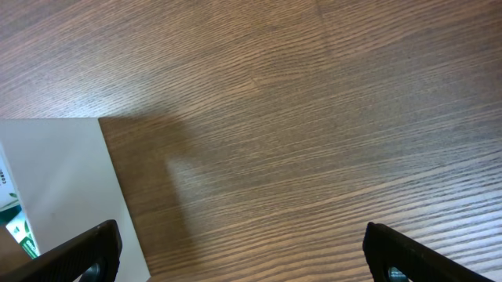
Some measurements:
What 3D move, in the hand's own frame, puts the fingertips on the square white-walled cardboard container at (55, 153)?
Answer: Left by 161 millimeters, down by 26 millimeters, forward by 112 millimeters
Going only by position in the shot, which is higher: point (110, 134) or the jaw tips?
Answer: Point (110, 134)
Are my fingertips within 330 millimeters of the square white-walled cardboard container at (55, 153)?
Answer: Yes
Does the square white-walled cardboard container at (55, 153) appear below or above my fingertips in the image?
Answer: Above
